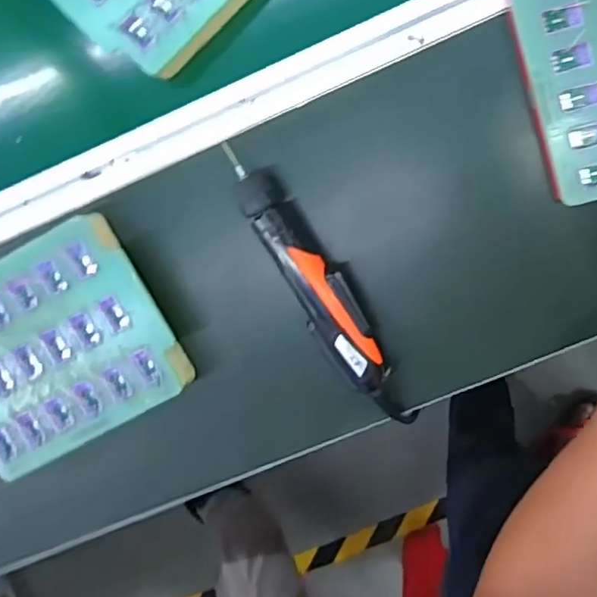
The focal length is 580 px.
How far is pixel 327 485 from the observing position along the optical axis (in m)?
1.436

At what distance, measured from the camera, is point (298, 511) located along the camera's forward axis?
1469 mm

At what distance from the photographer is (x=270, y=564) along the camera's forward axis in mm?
986

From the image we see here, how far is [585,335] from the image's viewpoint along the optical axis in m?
0.490

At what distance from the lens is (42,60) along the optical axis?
193.4 cm

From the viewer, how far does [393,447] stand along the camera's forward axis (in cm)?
136.0

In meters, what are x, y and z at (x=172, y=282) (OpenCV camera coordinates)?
(-0.106, -0.021, 0.571)

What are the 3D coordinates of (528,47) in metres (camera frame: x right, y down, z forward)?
(0.182, -0.200, 0.405)

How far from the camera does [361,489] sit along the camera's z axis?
1.414 metres

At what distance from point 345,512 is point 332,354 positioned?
3.366 feet

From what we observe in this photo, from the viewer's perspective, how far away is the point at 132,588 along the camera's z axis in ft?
5.666

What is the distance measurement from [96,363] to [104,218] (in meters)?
0.133

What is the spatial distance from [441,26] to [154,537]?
1.608 meters

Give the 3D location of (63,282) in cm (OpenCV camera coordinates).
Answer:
(-19.8, -2.3, 57.9)

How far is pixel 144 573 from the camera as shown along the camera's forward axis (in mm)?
1740
